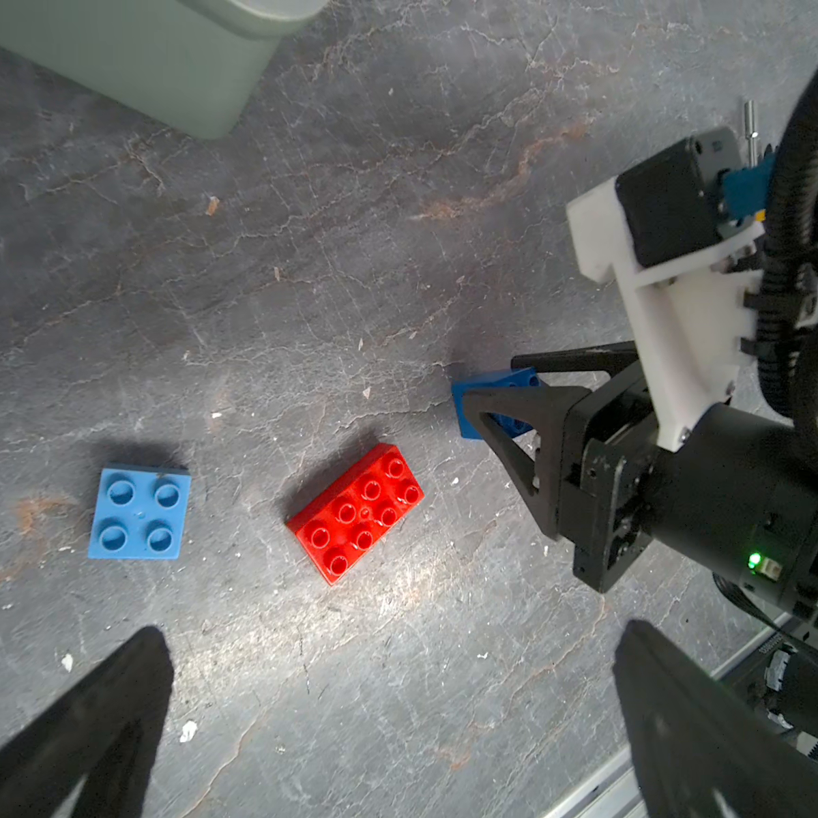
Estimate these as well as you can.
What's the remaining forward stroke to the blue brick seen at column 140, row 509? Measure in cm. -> 7.9
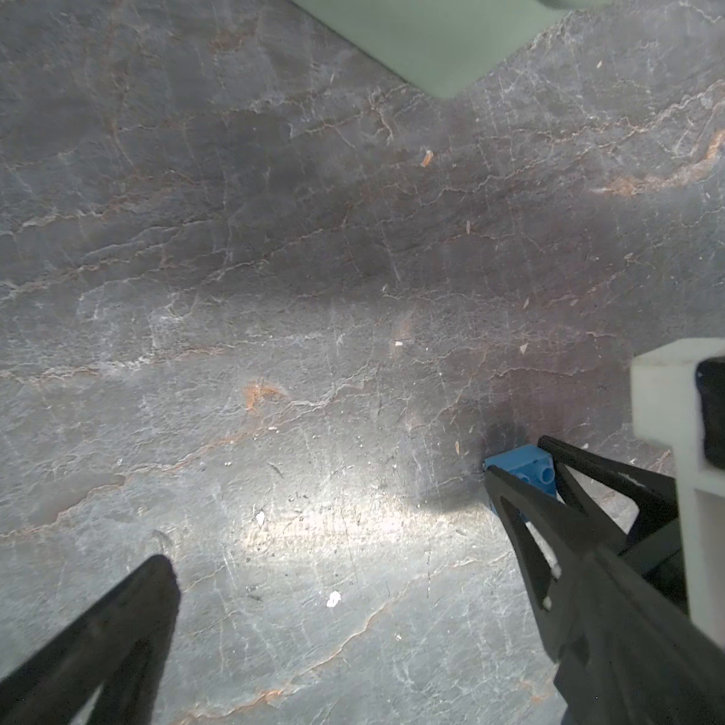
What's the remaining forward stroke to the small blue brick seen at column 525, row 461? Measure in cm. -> 11.1
